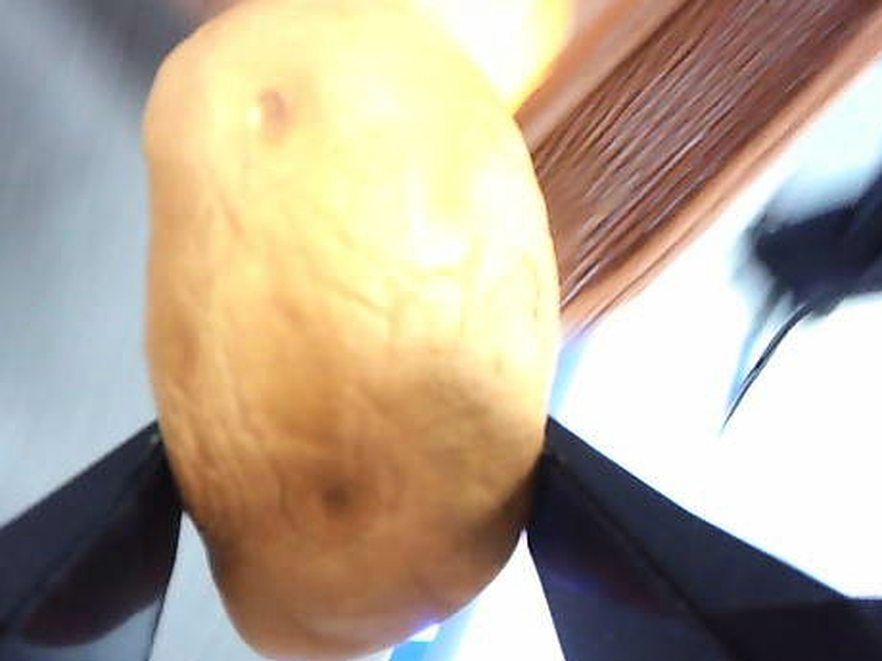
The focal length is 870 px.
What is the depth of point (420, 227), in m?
0.099
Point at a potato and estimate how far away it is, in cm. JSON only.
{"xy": [348, 320], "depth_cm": 10.0}
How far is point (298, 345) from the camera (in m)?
0.102
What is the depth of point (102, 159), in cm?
31.8
